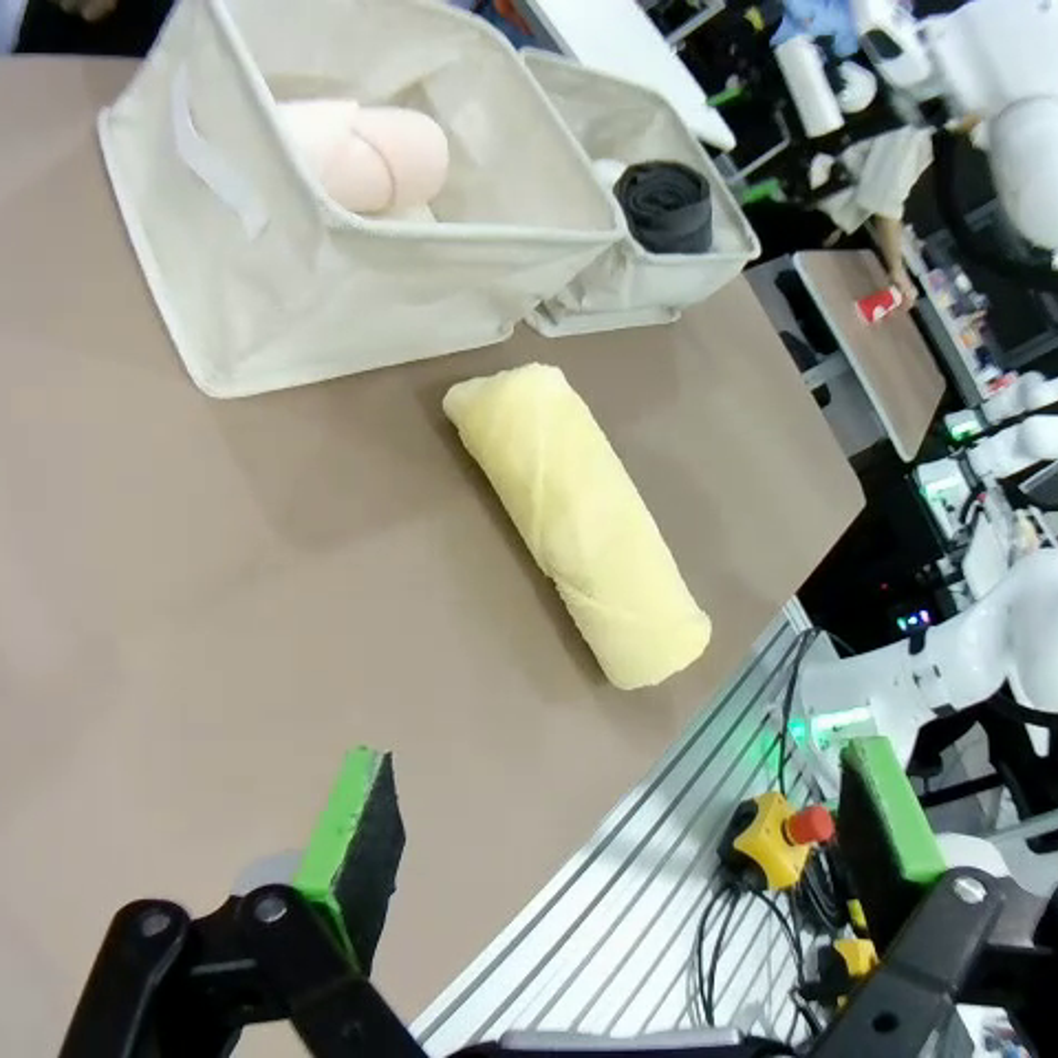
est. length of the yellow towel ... 8.4 inches
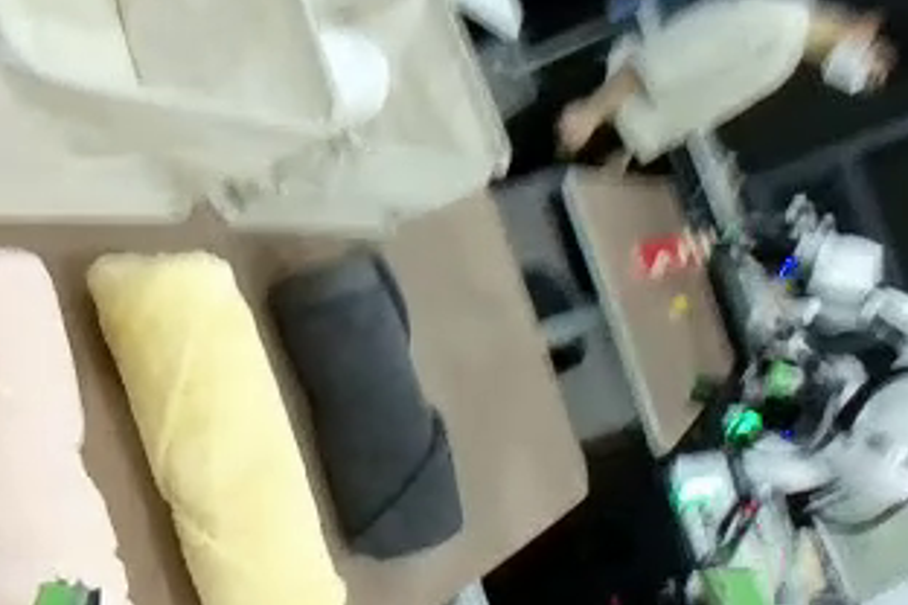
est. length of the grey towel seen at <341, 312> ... 7.8 inches
